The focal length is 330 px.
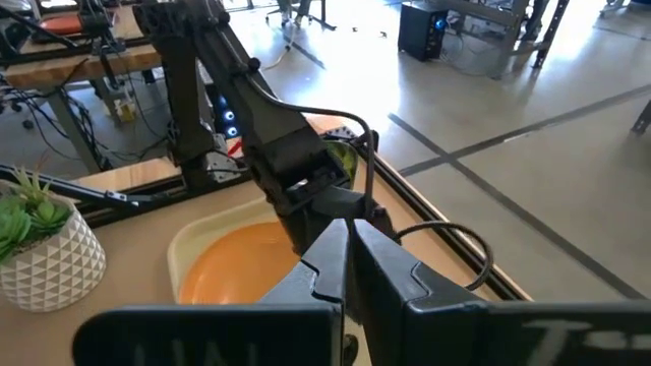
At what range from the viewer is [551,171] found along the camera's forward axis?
2278mm

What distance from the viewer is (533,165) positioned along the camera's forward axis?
2326 mm

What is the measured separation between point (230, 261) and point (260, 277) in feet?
0.207

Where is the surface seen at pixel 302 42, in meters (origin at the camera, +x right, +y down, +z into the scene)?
(-0.292, -1.854, 4.400)

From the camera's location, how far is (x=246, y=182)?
0.745 m

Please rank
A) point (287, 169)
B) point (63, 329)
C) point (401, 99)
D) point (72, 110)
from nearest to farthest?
point (287, 169) < point (63, 329) < point (72, 110) < point (401, 99)

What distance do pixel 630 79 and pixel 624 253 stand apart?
8.503 ft

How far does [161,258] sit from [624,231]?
94.79 inches

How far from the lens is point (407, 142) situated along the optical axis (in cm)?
253.5

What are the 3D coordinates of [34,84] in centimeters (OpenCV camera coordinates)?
(-118.6, -39.1, 133.2)

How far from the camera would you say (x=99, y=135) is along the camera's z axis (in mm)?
2545

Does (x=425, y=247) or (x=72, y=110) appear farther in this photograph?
(x=72, y=110)

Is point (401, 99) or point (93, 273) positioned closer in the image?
point (93, 273)

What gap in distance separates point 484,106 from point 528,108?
39.1 cm

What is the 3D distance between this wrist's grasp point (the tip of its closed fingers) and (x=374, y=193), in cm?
60.8

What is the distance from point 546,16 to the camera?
3.602 m

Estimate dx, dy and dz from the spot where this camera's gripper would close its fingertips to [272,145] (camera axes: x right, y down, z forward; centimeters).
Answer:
(-5.8, -5.0, 19.0)

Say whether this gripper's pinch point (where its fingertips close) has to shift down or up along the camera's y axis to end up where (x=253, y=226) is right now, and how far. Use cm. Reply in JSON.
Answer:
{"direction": "down", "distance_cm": 6.4}

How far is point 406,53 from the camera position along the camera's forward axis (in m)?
4.001

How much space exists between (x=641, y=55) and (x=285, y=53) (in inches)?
162.53

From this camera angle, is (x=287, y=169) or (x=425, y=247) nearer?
(x=287, y=169)

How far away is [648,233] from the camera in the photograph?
1.873 meters

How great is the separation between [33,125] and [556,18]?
5.036m

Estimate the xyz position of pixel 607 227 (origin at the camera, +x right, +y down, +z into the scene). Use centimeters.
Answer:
(165.0, 27.2, 189.8)

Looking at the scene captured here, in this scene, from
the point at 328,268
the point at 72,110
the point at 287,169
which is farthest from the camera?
the point at 72,110

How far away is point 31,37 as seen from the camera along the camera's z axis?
1.456 meters

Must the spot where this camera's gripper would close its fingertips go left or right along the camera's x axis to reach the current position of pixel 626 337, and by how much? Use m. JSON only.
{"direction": "right", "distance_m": 0.022}
